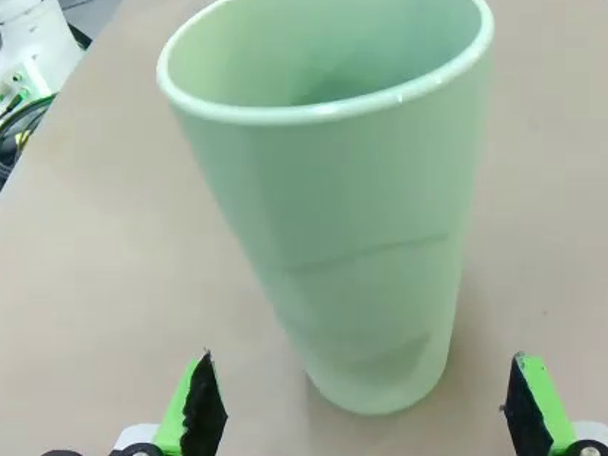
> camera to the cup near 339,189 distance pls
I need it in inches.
I'd estimate 4.5 inches.
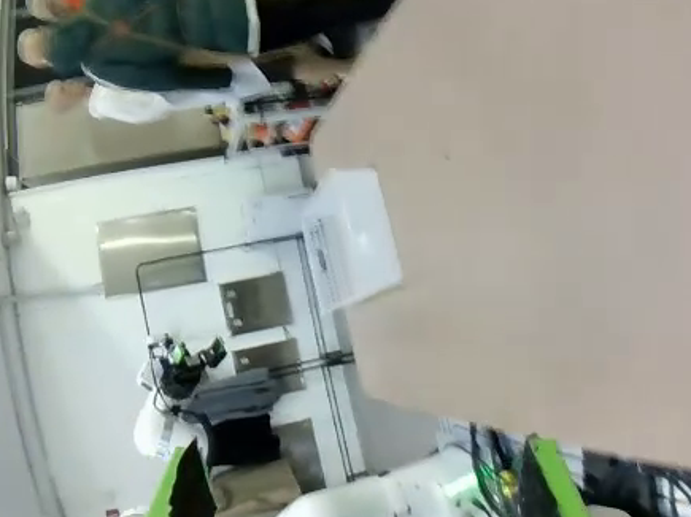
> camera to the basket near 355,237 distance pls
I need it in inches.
I'd estimate 40.5 inches.
